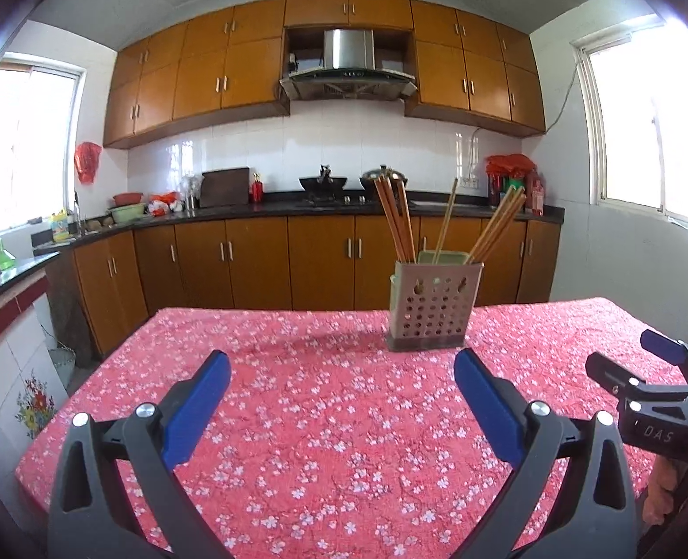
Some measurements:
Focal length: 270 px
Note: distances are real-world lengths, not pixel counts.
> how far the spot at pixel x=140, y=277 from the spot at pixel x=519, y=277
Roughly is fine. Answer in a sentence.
The distance of the spot at pixel x=140, y=277 from the spot at pixel x=519, y=277 is about 2.7 meters.
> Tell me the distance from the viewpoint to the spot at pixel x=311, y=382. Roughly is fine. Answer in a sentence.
From where the picture was taken, the spot at pixel x=311, y=382 is about 0.3 meters away.
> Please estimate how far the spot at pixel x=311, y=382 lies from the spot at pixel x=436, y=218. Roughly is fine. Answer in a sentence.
The direct distance between the spot at pixel x=311, y=382 and the spot at pixel x=436, y=218 works out to 1.4 meters.
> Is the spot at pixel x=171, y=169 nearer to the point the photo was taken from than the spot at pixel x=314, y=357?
no
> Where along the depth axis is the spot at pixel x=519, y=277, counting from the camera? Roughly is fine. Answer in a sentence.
From the lens, the spot at pixel x=519, y=277 is about 1.6 meters away.
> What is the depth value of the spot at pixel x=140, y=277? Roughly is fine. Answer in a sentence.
The image puts the spot at pixel x=140, y=277 at a depth of 1.6 meters.
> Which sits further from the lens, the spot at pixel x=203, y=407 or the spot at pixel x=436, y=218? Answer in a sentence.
Of the pair the spot at pixel x=436, y=218 and the spot at pixel x=203, y=407, the one farther out is the spot at pixel x=436, y=218.
